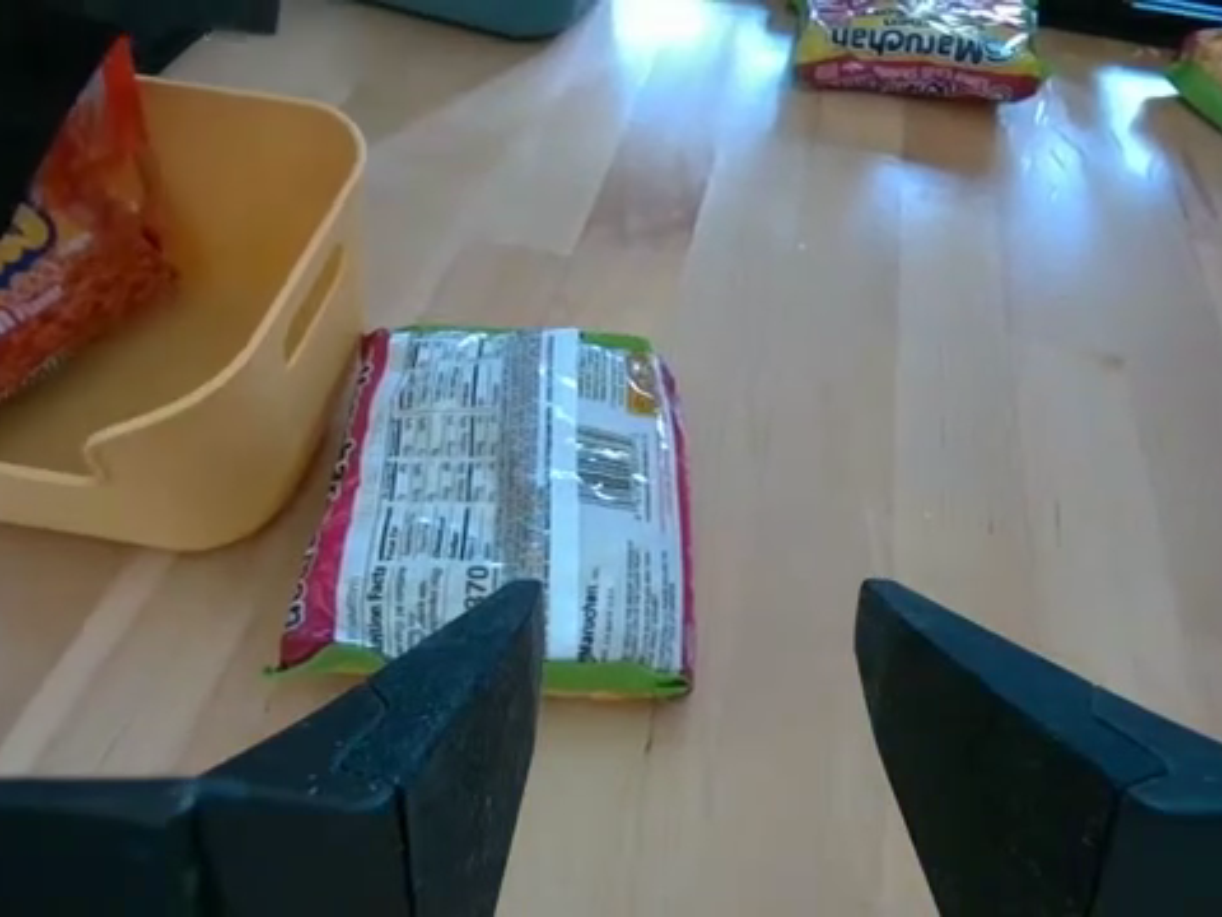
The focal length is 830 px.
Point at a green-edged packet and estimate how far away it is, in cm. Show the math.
Position in the image: (500, 497)
Edge pixels: (328, 492), (689, 522)
Apparent size = √((689 − 328)² + (522 − 492)²) = 362 px
Real size ≈ 10.6 cm
Distance = focal length × real size / apparent size = 830 × 10.6 / 362 = 24.3 cm
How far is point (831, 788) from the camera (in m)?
0.23
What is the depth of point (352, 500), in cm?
23.4
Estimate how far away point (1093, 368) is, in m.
0.34
